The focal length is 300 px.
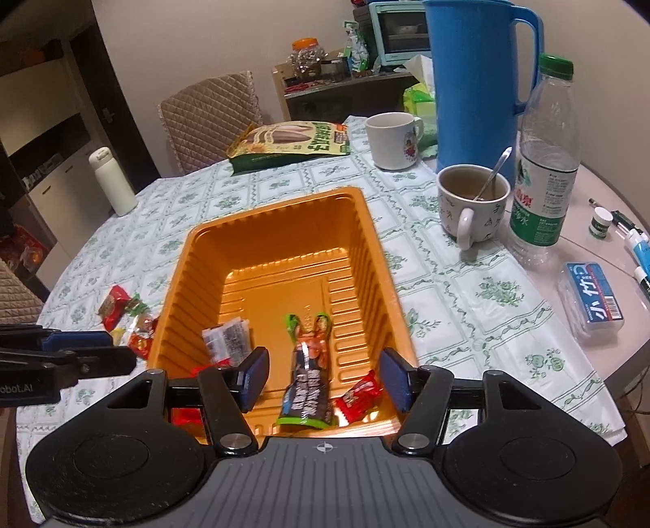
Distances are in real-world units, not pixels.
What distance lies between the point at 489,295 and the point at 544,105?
0.617 feet

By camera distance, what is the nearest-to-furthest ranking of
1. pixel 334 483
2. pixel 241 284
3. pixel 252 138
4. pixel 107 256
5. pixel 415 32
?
1. pixel 334 483
2. pixel 241 284
3. pixel 107 256
4. pixel 252 138
5. pixel 415 32

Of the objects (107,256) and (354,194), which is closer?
(354,194)

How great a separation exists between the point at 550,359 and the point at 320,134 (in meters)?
0.598

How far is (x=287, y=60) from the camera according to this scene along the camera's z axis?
1127mm

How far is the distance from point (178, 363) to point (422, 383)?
22.8cm

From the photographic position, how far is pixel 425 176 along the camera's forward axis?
0.441 meters

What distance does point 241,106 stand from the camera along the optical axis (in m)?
1.067

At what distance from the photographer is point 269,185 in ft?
1.725

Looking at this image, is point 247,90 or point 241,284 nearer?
point 241,284

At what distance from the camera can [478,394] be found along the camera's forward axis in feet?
0.253

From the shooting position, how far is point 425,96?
1.740 feet

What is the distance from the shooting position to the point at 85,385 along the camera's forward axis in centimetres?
29.1

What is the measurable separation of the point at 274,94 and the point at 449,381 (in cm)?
151.2

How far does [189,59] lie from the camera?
1022 mm

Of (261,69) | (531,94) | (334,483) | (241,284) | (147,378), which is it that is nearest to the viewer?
(334,483)

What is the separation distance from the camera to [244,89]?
3.351 ft

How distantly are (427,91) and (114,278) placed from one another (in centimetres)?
72.3

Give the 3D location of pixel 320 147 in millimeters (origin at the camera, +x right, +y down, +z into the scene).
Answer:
(-8, -270, 571)

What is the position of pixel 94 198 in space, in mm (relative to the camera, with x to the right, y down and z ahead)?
(-2186, -793, 2201)

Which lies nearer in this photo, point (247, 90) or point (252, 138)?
point (252, 138)

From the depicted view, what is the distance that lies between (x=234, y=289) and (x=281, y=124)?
49.3cm

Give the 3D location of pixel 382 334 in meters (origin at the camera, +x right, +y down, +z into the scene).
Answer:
(0.043, 0.040, 0.221)
